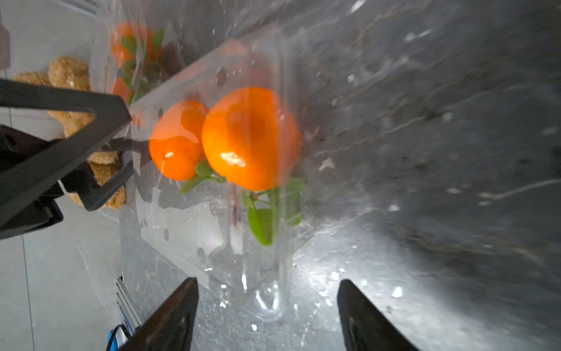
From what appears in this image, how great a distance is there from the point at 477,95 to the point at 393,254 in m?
0.08

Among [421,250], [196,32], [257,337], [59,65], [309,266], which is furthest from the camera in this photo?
[59,65]

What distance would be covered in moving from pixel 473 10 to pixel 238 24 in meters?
0.17

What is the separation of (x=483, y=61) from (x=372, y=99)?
4.4 cm

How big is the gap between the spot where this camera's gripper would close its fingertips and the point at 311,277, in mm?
65

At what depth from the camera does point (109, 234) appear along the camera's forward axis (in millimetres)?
570

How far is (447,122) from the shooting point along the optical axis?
0.309 feet

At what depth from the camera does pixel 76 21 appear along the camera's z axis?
1.601 feet

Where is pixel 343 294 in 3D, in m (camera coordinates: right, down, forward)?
(0.034, 0.052, 0.092)

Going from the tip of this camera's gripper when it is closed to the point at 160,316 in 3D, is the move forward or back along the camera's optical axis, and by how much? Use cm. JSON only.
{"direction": "back", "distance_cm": 2.8}

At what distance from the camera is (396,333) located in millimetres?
65

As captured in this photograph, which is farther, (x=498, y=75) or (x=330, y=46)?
(x=330, y=46)

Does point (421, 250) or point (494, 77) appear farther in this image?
point (421, 250)

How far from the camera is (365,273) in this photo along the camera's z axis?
0.405 feet

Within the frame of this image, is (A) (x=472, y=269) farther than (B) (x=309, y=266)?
No

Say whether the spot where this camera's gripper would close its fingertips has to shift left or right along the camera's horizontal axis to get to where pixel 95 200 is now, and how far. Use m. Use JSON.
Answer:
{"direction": "left", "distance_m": 0.161}

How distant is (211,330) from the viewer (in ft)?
0.81

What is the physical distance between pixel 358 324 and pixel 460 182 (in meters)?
0.08

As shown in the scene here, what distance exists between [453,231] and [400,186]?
0.03 meters

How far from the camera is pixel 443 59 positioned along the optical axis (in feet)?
0.31

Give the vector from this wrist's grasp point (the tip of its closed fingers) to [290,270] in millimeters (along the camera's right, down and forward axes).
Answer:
(15, 20, 63)

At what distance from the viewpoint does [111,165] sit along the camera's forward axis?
461 millimetres

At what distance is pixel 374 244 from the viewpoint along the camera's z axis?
0.12 m

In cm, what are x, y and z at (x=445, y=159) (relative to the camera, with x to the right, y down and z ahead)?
(8.6, -0.8, 9.6)

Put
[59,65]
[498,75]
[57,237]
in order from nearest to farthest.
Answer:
1. [498,75]
2. [59,65]
3. [57,237]

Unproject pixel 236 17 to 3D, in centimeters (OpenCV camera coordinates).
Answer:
(-3.1, -14.0, 18.5)
